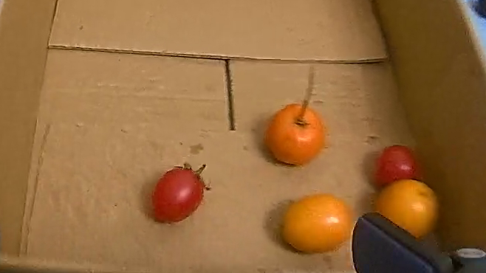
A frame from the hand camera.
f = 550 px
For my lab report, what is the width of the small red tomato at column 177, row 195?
My estimate is 3.1 centimetres.
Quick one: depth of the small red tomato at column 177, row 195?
It's about 31.4 centimetres away.
